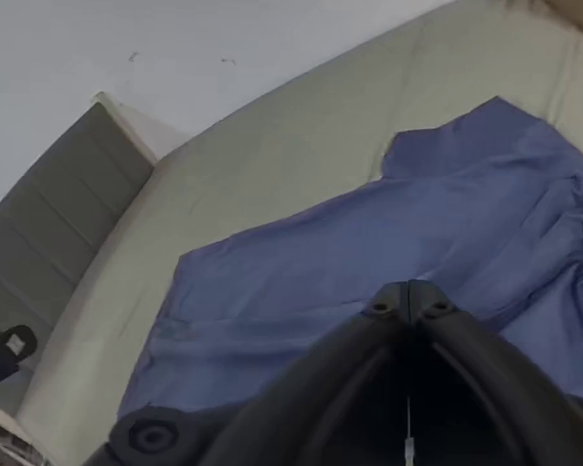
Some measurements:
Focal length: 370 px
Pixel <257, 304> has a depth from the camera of 0.490 m.
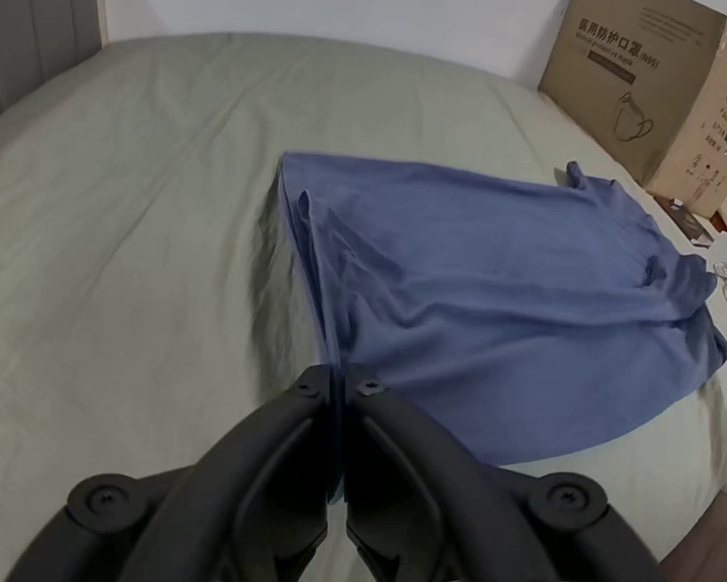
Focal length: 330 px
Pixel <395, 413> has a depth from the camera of 0.083 m.
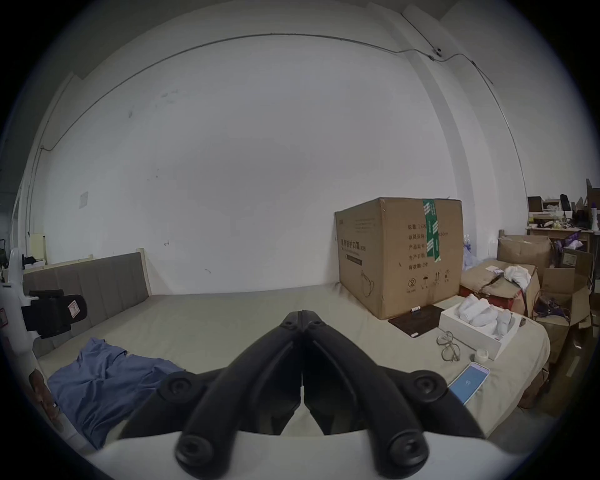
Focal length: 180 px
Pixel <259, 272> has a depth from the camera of 1.183 m.
